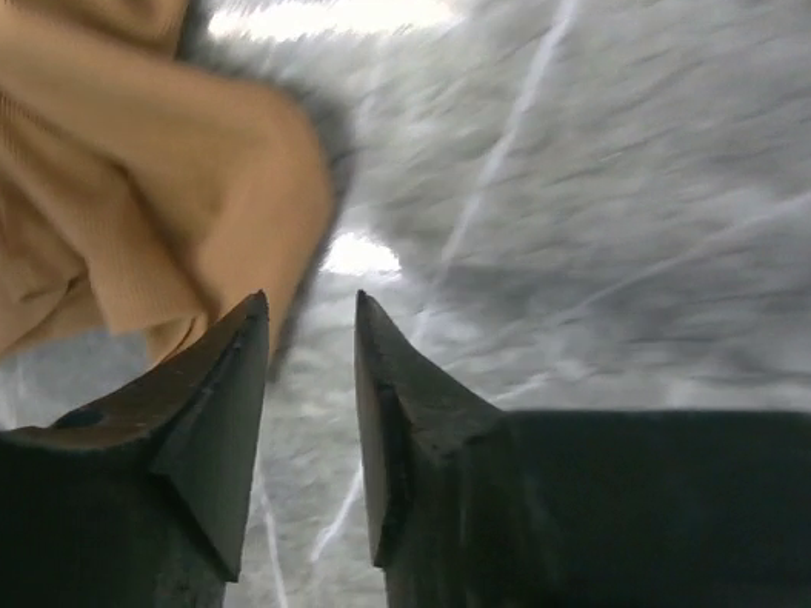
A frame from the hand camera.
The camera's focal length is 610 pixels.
The axial distance from the jaws to the cloth located at 70,180 is 6.1 cm.
Laterally, the cloth located at 70,180 lies away from the gripper tips by 8.2 cm left.
